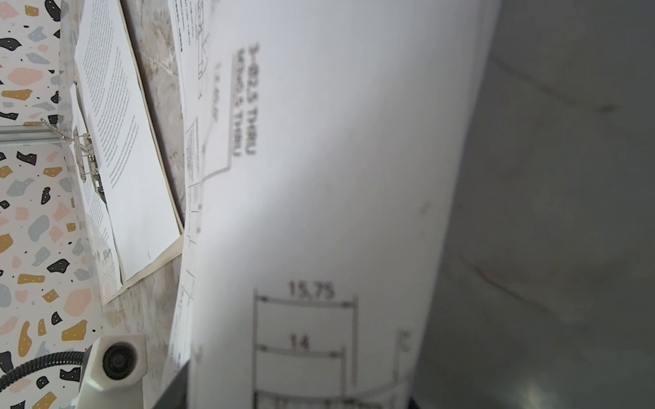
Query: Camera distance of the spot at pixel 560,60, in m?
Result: 0.066 m
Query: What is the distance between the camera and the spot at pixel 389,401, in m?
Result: 0.067 m
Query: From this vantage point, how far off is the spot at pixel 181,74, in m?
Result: 0.180 m
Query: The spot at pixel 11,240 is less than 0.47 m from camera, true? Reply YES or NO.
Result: NO
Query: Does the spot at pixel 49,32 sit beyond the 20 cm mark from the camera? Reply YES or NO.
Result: YES
